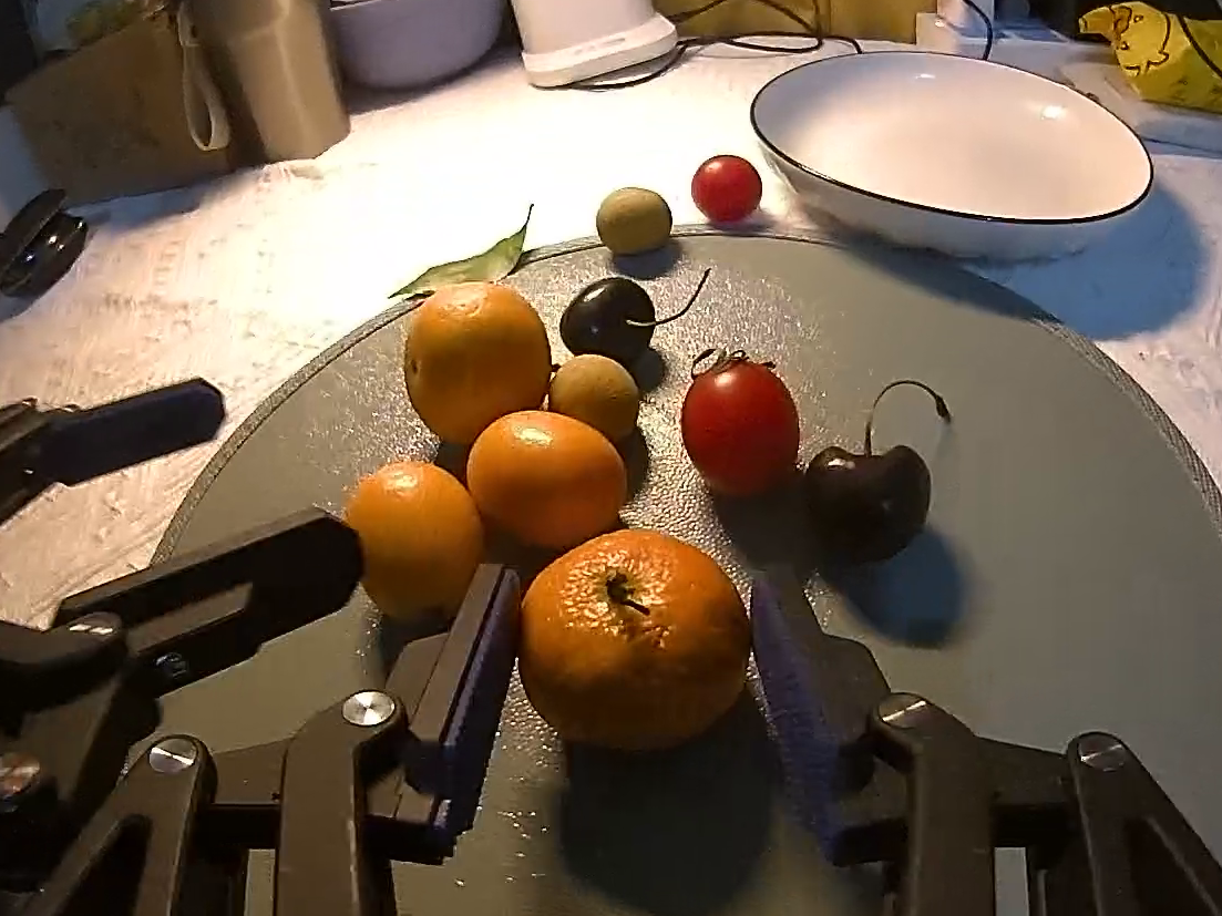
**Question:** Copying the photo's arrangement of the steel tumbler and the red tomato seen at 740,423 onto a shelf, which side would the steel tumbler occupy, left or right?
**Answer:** left

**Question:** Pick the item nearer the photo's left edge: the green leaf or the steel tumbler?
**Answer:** the steel tumbler

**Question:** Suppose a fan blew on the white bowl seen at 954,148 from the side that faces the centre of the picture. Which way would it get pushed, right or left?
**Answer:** right

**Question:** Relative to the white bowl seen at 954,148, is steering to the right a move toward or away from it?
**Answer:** toward

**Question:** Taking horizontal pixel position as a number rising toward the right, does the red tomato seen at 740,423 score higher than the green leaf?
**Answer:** yes

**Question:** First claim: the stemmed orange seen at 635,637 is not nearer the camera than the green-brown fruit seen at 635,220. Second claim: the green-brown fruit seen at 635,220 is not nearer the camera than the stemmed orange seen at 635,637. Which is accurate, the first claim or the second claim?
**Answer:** the second claim

